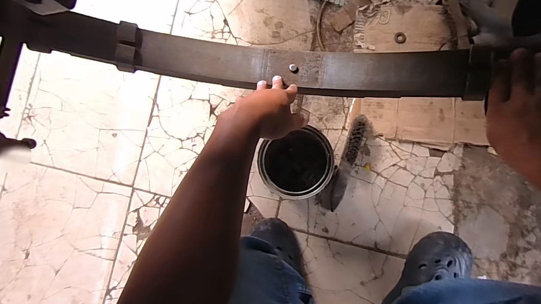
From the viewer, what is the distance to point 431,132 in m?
0.656

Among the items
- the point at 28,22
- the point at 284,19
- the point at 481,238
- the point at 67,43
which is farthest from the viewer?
the point at 284,19

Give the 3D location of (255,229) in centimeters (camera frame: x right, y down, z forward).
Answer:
(-3.5, 18.1, 63.9)

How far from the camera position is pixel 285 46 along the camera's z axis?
0.731 metres

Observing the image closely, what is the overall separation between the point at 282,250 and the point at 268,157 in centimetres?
21.7

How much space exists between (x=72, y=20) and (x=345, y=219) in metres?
0.637

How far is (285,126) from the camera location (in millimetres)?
357

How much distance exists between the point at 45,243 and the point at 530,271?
3.875 ft

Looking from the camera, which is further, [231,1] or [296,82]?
[231,1]

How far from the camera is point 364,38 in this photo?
26.96 inches

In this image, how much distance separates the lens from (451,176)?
64.7cm

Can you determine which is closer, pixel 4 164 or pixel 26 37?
pixel 26 37

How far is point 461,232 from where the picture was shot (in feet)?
2.030

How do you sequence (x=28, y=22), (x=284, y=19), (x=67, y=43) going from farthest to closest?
(x=284, y=19) > (x=67, y=43) > (x=28, y=22)

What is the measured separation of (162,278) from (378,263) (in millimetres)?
548

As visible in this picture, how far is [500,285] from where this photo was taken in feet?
1.362

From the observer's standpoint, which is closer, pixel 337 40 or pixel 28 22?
pixel 28 22

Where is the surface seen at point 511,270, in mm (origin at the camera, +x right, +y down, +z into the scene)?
(530, 261, 600)

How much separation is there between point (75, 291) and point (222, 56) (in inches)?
27.23

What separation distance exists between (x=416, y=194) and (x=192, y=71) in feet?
1.847

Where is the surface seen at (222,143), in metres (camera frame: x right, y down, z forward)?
(-0.050, -0.009, 0.286)

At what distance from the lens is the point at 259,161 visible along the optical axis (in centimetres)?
55.0

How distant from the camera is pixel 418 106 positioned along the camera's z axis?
664 mm
